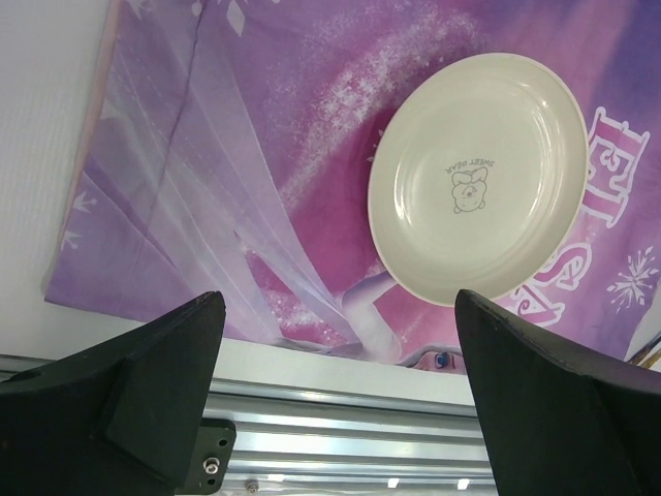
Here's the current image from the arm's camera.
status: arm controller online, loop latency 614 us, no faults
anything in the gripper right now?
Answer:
No, nothing between the fingers
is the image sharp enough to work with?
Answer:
Yes, it's reasonably clear and evenly lit, with some glare on the shiny surfaces.
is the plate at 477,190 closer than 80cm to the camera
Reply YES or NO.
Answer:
YES.
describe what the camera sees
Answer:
A cream plate with a small bear print sits on a purple and pink printed cloth with snowflakes, next to a ribbed metal rail, with two dark gripper fingers at the bottom.
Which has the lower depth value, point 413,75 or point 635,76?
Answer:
Point 413,75.
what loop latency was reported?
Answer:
614 us
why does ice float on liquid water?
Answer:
Water expands as it freezes, so ice is less dense than the liquid.
